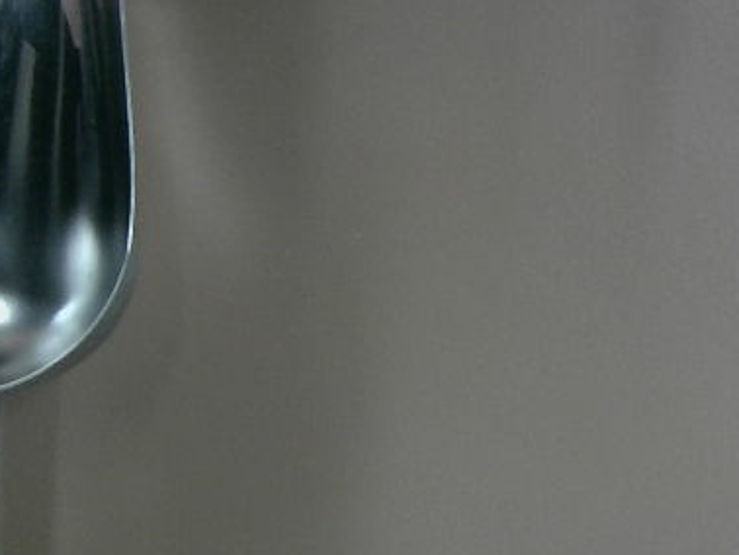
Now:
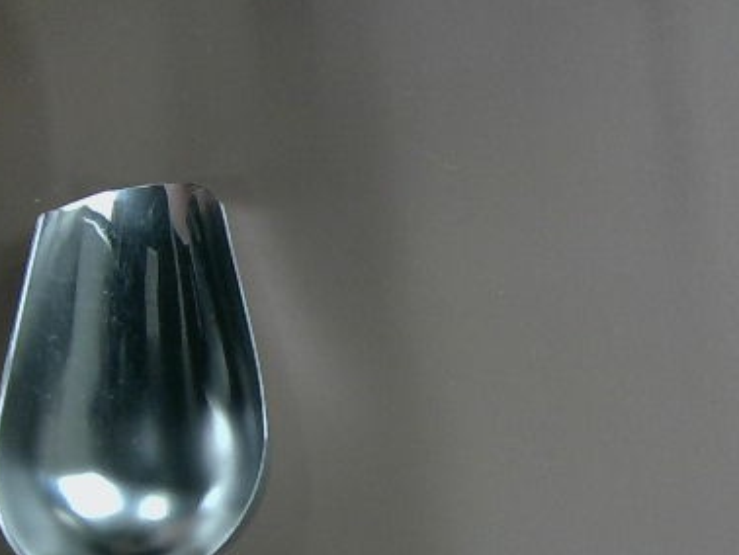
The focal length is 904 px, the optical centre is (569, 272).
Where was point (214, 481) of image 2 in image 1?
[68, 296]
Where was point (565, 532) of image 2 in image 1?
[454, 418]
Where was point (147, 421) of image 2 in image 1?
[6, 217]
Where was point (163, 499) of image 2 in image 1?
[6, 304]
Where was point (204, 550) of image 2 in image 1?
[41, 363]
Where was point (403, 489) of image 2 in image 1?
[284, 342]
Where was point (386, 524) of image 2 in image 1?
[258, 376]
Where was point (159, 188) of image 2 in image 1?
out of view
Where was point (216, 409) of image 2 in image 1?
[84, 218]
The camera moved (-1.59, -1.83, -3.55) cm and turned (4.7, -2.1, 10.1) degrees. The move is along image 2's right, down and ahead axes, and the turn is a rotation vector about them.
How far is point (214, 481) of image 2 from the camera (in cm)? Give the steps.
Match in image 1: (68, 296)
Lens distortion: small
Corrected for the turn = (68, 296) rotated by (-4.7, 2.1, -10.1) degrees = (124, 453)
Parallax in x = 124 − 214 = -90 px
Pixels from centre = 124 − 569 = -445 px
Depth = (focal length × move right − pixels from centre × move ahead) / parallax = (904 × (-1.59) − (-445) × (-3.55)) / (-90) = (-1437.36 − 1579.75) / (-90) = -3017.11 / (-90) = 33.5 cm
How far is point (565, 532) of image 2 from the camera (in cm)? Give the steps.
Match in image 1: (454, 418)
Lens distortion: small
Corrected for the turn = (454, 418) rotated by (-4.7, 2.1, -10.1) degrees = (520, 510)
Parallax in x = 520 − 565 = -45 px
Pixels from centre = 520 − 569 = -49 px
Depth = (focal length × move right − pixels from centre × move ahead) / parallax = (904 × (-1.59) − (-49) × (-3.55)) / (-45) = (-1437.36 − 173.95) / (-45) = -1611.31 / (-45) = 35.8 cm
